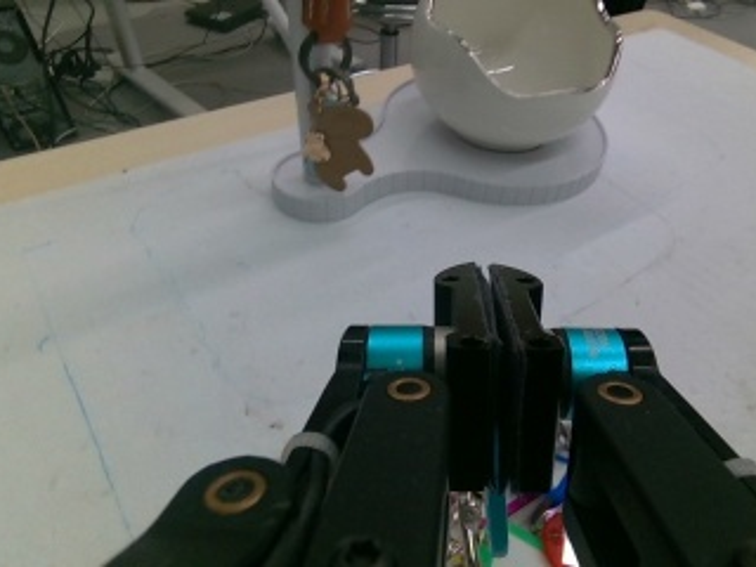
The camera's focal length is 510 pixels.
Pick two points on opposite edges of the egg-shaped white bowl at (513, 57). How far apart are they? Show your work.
Real size ≈ 12.3 cm
Opposite edges: (416, 75), (610, 75)
Apparent size = 610 − 416 = 194 px
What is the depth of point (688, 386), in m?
0.252
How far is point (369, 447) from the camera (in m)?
0.060
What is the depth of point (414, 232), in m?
0.309
